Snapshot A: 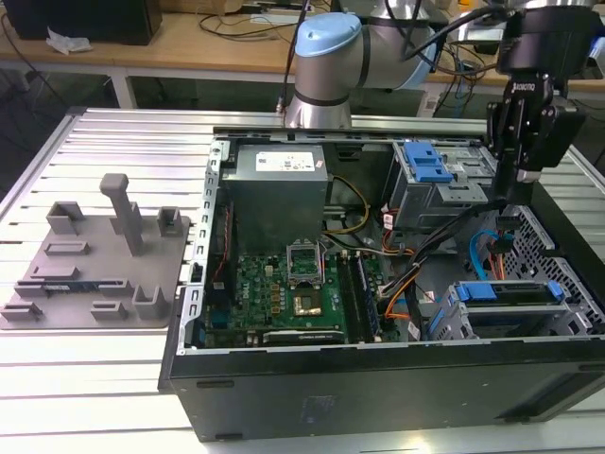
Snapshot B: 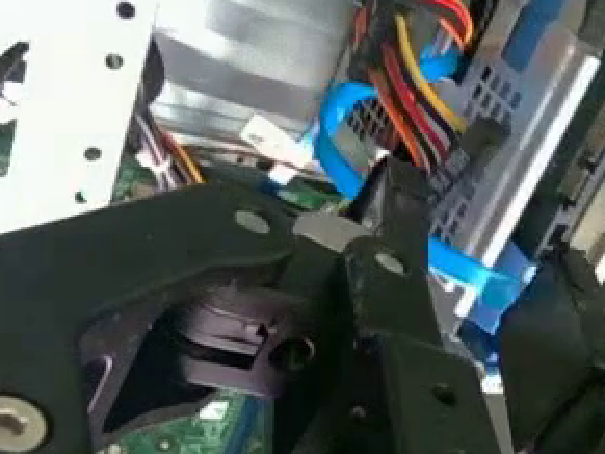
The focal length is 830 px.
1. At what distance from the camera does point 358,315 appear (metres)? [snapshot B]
That's 0.104 metres.
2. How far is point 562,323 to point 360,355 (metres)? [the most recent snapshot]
About 0.058 metres, straight-line.
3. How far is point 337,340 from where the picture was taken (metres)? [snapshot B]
Close to 0.112 metres.
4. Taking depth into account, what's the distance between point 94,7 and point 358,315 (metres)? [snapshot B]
About 0.087 metres apart.
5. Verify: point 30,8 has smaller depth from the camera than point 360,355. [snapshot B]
no
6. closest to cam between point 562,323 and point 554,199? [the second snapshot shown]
Point 562,323 is closest.
